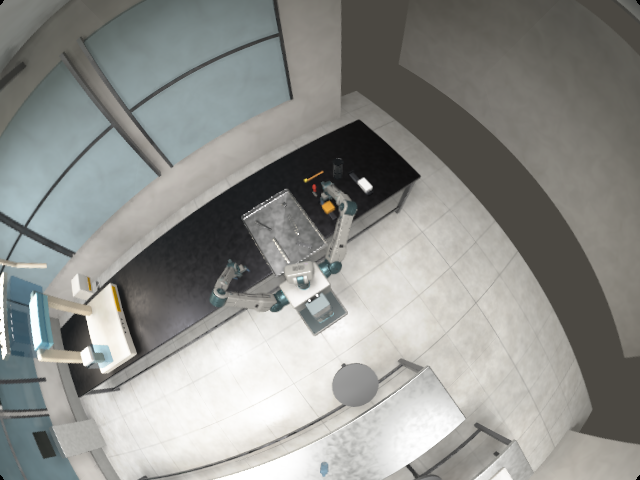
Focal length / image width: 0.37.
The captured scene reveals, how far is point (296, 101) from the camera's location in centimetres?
299.9

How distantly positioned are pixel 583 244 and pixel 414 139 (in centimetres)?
409.1

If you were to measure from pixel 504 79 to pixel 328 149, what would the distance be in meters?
3.669

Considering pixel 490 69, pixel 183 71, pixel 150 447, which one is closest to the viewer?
pixel 183 71

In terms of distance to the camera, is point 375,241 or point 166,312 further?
point 375,241

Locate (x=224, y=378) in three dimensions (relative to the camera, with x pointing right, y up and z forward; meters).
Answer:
(-1.161, -1.684, 2.410)

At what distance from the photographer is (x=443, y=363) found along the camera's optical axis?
2345 mm

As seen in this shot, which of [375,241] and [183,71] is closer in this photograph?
[183,71]

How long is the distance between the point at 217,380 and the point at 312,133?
3.872 metres

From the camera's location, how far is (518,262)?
8.872ft

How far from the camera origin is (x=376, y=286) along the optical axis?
9.006 ft

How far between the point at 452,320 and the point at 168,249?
3.346m

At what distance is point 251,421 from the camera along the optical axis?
2205 millimetres

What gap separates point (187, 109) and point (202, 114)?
0.208 meters

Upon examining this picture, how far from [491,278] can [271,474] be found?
3.425 m

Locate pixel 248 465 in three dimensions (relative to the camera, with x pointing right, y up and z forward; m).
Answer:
(-0.900, -2.838, 1.956)

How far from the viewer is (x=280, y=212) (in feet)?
7.181

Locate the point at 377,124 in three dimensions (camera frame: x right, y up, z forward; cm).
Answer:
(98.7, 198.2, 369.5)

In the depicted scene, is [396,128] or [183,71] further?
[396,128]

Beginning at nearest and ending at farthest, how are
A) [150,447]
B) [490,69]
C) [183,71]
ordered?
[183,71] → [150,447] → [490,69]

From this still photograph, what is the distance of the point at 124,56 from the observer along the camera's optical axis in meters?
1.144

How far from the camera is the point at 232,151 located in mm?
3095

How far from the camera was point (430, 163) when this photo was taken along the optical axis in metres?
3.358
